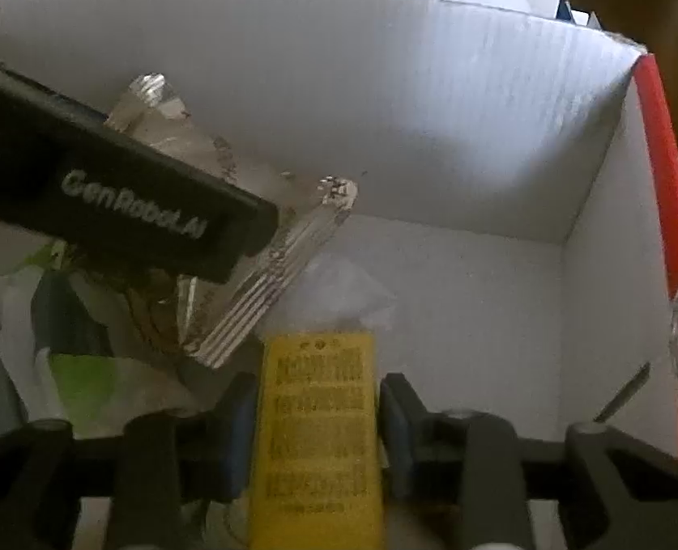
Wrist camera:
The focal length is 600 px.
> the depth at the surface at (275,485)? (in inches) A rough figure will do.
approximately 5 inches
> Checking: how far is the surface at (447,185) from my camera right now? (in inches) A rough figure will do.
approximately 10 inches
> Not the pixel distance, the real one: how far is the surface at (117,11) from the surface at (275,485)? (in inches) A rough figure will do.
approximately 7 inches
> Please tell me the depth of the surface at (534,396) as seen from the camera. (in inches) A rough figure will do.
approximately 9 inches
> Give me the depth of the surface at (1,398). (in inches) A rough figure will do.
approximately 8 inches
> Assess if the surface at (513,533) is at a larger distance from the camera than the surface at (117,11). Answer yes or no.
no
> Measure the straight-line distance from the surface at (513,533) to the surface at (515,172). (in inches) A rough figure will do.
approximately 7 inches
